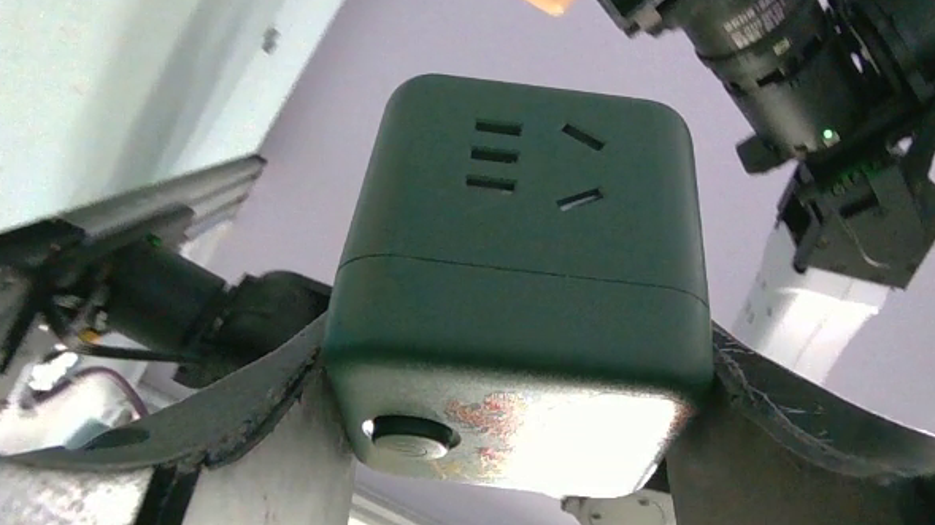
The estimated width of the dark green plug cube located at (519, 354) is 2.1 inches.
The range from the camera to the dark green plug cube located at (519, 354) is 3.7 inches.
